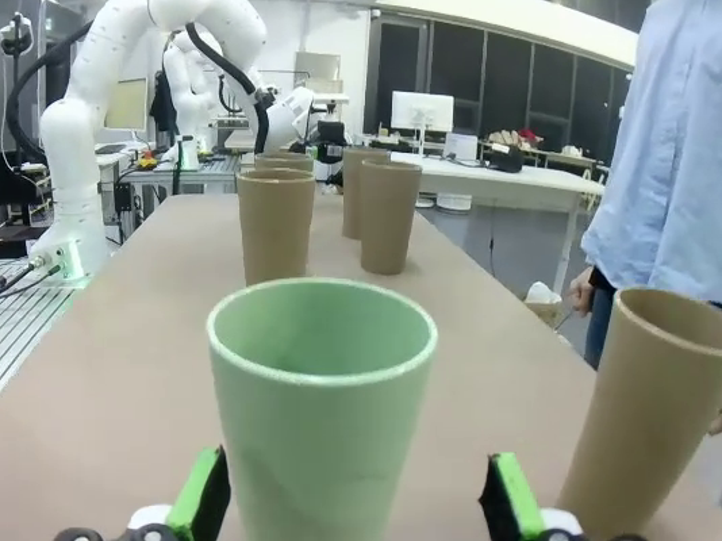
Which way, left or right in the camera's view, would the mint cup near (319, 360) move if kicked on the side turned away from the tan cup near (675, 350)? right
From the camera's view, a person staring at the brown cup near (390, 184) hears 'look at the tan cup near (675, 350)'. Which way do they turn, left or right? right
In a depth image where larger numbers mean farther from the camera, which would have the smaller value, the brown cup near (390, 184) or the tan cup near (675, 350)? the tan cup
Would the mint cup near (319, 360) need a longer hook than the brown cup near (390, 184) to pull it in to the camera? no
